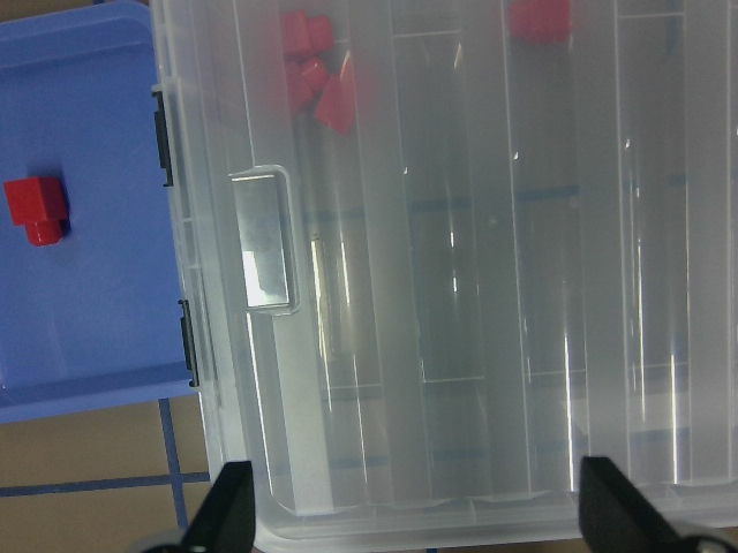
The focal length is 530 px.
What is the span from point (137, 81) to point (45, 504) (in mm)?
416

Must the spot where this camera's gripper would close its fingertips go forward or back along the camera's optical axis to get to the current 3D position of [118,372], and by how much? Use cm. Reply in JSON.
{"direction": "forward", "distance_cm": 34.0}

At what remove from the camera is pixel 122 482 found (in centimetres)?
52.0

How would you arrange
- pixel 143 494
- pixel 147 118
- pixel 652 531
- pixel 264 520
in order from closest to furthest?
pixel 652 531
pixel 264 520
pixel 147 118
pixel 143 494

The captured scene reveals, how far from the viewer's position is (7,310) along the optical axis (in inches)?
19.46

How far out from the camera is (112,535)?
529mm

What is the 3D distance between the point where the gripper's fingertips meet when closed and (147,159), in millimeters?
411

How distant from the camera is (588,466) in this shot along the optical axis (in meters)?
0.14

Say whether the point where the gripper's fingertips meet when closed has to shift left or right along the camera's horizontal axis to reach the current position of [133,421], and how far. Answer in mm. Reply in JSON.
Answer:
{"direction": "left", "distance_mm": 240}

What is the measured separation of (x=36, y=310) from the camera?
49.4 cm

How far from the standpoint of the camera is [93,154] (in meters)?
0.47

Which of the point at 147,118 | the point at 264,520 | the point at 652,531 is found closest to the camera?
the point at 652,531

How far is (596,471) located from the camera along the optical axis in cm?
13.5

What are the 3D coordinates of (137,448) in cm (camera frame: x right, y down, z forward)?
(-22.5, 16.4, 51.4)

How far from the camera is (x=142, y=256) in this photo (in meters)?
0.48

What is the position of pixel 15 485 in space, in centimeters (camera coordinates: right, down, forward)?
(-35.0, 20.4, 52.2)

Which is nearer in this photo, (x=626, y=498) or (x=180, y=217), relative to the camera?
(x=626, y=498)

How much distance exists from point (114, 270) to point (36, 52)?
194 mm

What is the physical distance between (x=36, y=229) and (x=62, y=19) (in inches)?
6.87

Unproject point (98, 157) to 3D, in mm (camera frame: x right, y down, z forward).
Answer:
(-242, -108, 474)

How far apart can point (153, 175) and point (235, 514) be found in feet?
1.35

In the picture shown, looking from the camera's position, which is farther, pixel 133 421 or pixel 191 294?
pixel 133 421

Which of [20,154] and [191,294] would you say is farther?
[20,154]

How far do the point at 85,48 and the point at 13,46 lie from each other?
5.6 centimetres

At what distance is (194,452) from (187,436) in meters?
0.02

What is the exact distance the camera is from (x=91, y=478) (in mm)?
520

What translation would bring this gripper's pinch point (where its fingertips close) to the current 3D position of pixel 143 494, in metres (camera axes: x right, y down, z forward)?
(-0.236, 0.154, 0.361)
